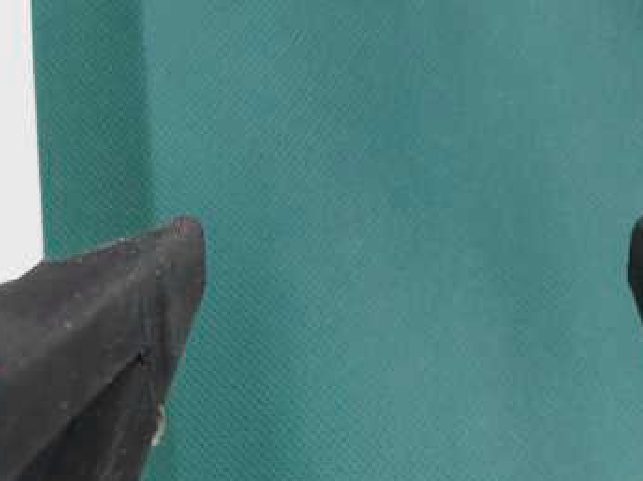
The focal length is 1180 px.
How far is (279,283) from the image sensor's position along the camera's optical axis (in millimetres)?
252

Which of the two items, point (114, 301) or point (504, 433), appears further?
point (504, 433)

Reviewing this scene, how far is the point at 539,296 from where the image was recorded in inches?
9.71

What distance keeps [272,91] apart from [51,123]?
49mm

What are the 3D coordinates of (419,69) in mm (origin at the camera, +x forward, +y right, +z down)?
(258, 21, -37)

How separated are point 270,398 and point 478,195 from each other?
0.201 ft

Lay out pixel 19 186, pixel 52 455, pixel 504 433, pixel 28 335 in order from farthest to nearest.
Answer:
pixel 504 433 > pixel 19 186 > pixel 52 455 > pixel 28 335

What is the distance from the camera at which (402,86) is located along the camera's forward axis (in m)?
0.257

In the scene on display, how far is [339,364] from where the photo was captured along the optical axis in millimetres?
248

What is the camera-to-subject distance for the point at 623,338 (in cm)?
24.3

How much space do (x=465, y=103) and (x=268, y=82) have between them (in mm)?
43

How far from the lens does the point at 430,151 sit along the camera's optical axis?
0.254 meters

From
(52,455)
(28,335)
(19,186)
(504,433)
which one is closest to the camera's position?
(28,335)

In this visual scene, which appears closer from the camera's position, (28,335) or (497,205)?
(28,335)

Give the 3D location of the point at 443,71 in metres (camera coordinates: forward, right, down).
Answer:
(0.257, 0.027, -0.037)

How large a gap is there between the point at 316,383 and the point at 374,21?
0.264 feet

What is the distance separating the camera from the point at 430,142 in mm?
255

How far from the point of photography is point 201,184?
0.845 feet

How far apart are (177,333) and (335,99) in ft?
0.367

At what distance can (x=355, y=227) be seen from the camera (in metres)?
0.253

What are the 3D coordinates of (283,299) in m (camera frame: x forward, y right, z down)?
(0.252, -0.008, 0.013)

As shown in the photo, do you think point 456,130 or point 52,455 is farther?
point 456,130

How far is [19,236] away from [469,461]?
100mm
